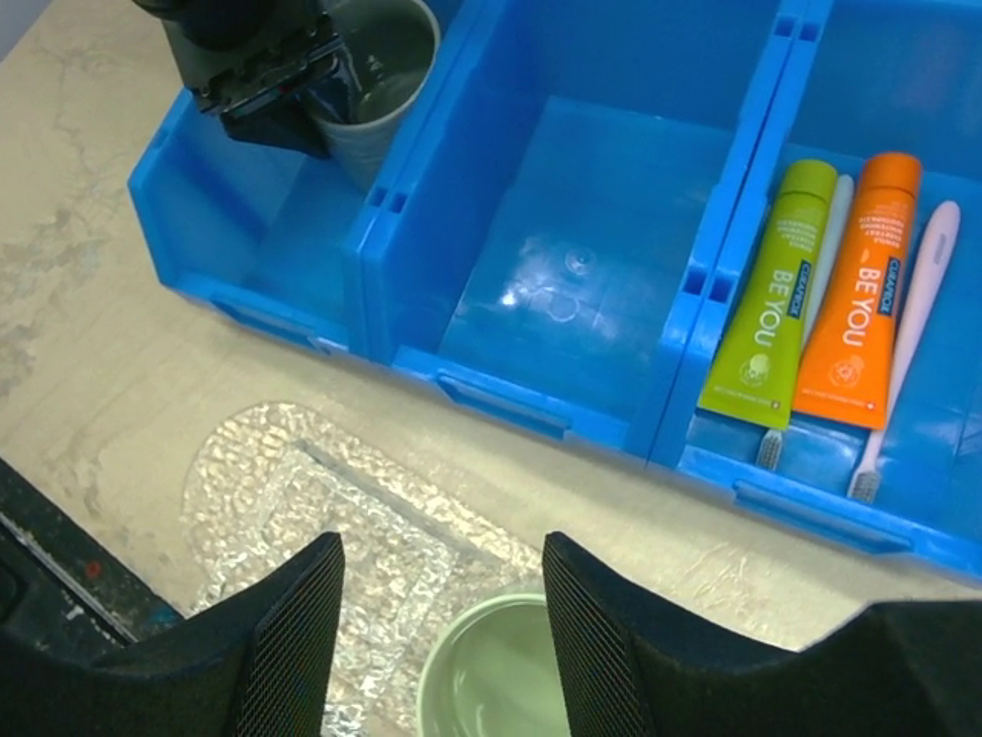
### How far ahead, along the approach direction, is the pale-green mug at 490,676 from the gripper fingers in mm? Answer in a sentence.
Moving straight along its axis, the tool tip reaches the level of the pale-green mug at 490,676 after 59 mm.

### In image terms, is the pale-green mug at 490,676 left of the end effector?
No

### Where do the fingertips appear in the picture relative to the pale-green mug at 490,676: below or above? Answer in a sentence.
The fingertips appear above the pale-green mug at 490,676 in the picture.

